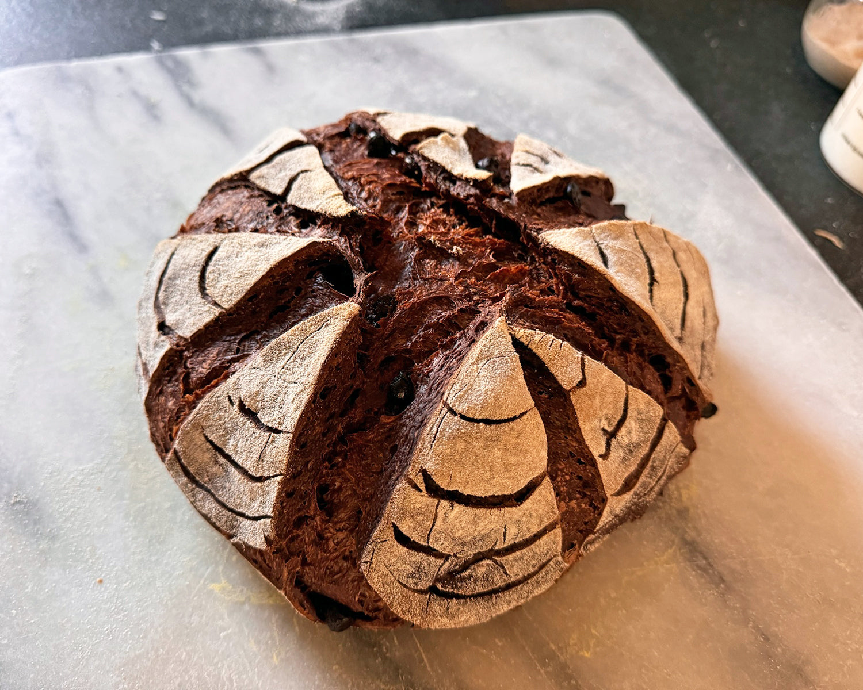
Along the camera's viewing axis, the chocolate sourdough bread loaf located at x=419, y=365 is 35cm out.
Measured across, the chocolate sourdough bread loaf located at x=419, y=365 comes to 20cm.
